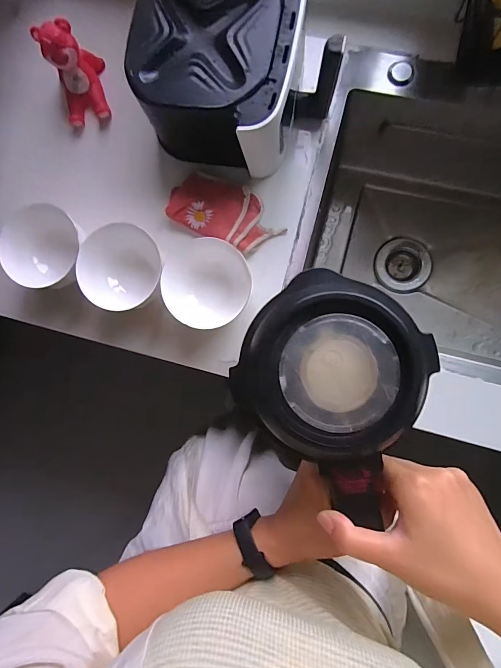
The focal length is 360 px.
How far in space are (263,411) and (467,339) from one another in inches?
23.71

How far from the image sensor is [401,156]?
0.747 metres

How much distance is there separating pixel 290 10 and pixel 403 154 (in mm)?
413

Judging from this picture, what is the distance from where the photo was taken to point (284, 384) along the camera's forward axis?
9.72 inches

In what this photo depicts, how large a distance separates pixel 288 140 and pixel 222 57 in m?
0.146

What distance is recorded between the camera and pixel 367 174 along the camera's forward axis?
2.398 ft

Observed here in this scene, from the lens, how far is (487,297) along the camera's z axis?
0.719 m

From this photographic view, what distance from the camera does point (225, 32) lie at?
448 millimetres

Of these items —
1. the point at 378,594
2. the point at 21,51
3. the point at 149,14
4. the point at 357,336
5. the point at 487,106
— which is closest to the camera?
the point at 357,336

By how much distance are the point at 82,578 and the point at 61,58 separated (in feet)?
2.175

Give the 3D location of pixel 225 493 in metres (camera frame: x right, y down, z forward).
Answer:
(-0.032, 0.201, 0.453)

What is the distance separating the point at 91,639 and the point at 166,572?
0.233 ft

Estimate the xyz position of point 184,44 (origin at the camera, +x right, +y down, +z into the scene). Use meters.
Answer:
(-0.083, -0.365, 0.454)

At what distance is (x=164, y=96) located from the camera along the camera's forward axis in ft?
1.500

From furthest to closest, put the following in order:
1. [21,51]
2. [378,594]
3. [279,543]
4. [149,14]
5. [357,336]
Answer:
[21,51] → [149,14] → [378,594] → [279,543] → [357,336]

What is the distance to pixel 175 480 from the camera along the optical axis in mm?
522

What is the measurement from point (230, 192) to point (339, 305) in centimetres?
36.4

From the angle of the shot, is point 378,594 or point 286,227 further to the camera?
point 286,227

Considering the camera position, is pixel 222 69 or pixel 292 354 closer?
pixel 292 354

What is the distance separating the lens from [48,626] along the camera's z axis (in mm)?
263

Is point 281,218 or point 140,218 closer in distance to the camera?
point 281,218

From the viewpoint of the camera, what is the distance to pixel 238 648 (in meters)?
0.205

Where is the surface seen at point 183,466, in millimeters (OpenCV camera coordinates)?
(-103, 203, 552)
